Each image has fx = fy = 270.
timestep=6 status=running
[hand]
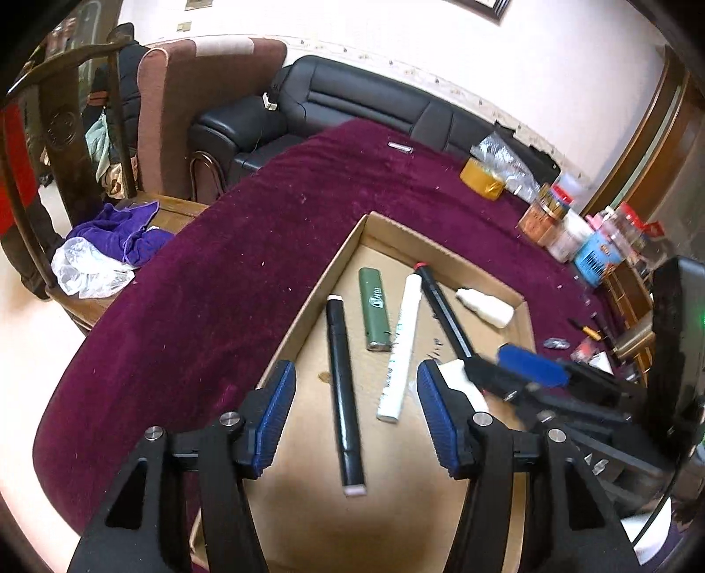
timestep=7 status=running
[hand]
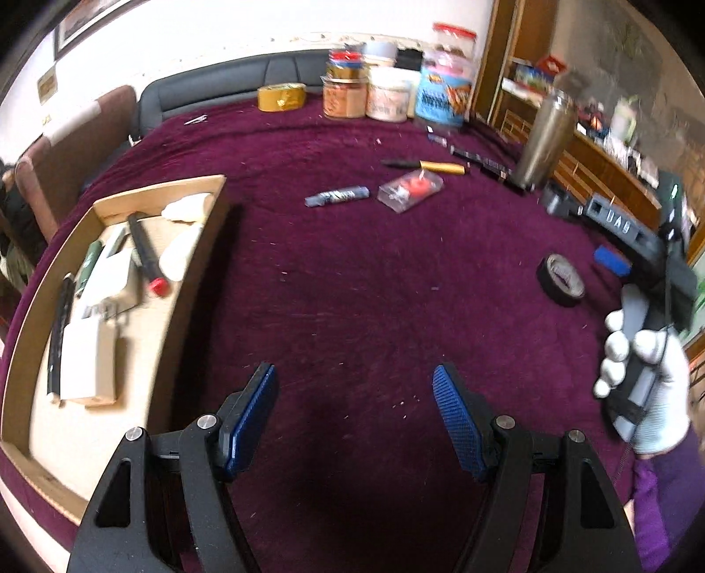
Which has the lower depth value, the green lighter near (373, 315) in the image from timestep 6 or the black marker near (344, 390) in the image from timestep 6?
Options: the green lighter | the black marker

the black marker

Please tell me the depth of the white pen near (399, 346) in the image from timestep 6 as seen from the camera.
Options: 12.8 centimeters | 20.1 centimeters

20.1 centimeters

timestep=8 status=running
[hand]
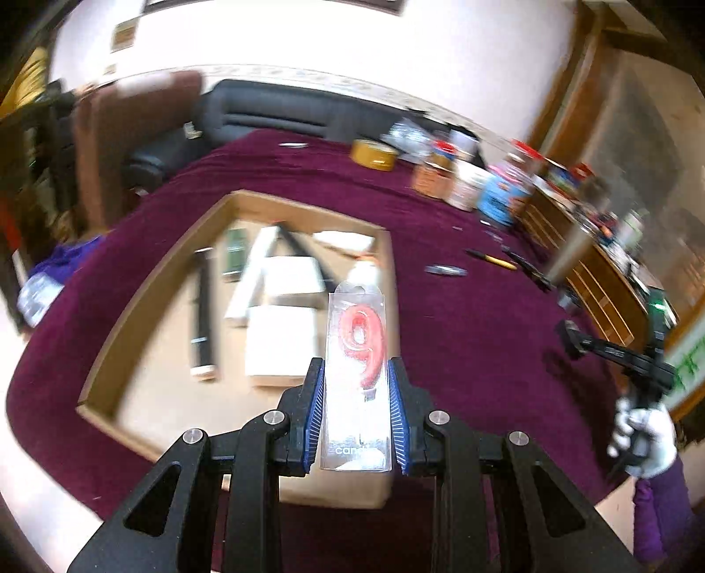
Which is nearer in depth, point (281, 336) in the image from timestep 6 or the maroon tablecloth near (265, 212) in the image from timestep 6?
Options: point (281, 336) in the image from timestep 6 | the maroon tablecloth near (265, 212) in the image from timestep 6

point (281, 336) in the image from timestep 6

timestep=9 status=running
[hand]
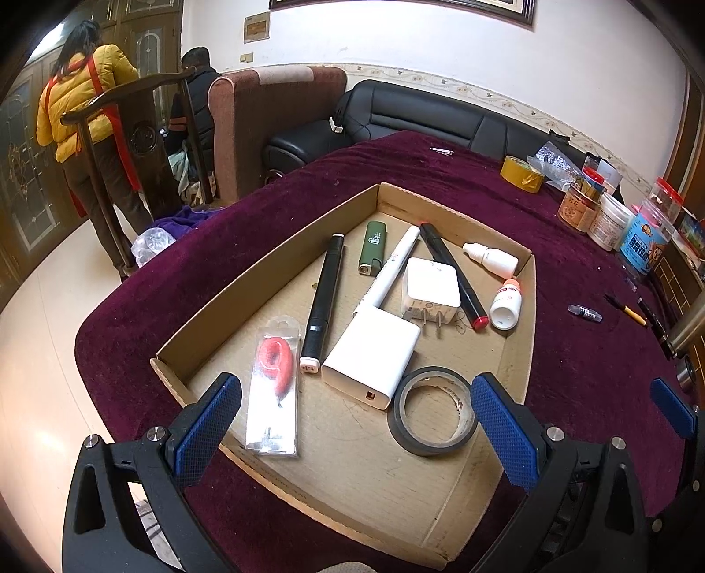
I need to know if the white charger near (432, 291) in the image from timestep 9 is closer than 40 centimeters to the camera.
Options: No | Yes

Yes

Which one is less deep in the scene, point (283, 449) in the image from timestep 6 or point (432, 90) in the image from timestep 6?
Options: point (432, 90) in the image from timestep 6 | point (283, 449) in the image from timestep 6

point (283, 449) in the image from timestep 6

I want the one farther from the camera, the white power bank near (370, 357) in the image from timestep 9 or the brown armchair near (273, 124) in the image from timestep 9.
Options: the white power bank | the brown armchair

the brown armchair

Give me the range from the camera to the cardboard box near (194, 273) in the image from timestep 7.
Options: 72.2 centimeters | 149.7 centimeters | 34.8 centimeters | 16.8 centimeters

16.8 centimeters

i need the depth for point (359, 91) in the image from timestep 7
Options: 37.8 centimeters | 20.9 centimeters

37.8 centimeters

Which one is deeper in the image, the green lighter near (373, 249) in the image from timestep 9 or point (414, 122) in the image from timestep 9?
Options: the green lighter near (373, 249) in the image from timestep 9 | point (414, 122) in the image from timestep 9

point (414, 122) in the image from timestep 9

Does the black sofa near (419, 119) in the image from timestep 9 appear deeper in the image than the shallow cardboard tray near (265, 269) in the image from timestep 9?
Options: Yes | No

Yes

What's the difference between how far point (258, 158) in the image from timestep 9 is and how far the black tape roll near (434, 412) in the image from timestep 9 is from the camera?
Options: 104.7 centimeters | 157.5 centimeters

104.7 centimeters

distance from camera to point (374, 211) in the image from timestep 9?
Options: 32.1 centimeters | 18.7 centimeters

32.1 centimeters

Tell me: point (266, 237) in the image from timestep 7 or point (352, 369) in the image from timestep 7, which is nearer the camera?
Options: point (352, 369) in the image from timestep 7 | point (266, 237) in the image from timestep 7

point (352, 369) in the image from timestep 7

